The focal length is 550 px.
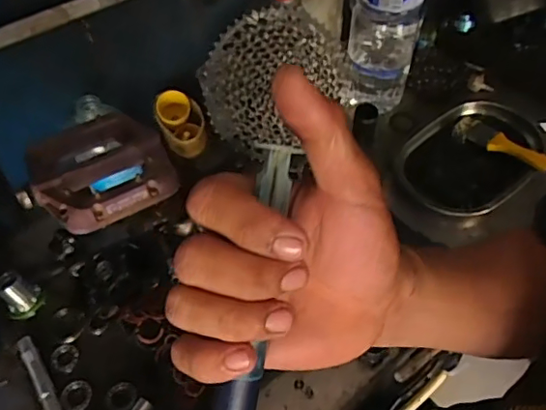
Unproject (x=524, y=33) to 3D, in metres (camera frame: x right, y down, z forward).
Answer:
(0.380, -0.259, 0.816)

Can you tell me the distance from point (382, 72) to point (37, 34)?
0.47 m

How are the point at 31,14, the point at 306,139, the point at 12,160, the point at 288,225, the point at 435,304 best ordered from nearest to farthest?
the point at 288,225
the point at 306,139
the point at 435,304
the point at 31,14
the point at 12,160

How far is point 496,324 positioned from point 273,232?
21.5cm

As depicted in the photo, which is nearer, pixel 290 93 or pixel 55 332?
pixel 290 93

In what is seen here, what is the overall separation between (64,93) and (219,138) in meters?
0.20

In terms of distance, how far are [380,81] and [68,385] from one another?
1.867ft

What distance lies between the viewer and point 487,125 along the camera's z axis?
0.77 m

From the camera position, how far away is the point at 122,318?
2.052ft

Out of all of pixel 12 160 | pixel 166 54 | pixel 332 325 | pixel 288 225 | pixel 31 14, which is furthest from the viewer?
pixel 166 54

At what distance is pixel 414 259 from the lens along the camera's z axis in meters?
0.30

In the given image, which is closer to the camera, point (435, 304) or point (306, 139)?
point (306, 139)

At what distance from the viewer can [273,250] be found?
0.740 ft

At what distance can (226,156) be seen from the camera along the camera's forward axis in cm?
73.5

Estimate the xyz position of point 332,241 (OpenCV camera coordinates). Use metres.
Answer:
(0.028, 0.017, 0.257)

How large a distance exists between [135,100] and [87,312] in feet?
0.85

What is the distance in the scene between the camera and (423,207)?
0.70m

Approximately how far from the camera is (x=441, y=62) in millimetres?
851

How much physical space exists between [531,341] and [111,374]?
16.96 inches

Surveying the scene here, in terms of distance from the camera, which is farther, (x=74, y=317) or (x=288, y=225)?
(x=74, y=317)

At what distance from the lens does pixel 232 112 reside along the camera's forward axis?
0.71m

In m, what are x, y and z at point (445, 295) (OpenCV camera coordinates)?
(0.101, 0.053, 0.317)

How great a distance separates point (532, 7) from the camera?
81.9 cm
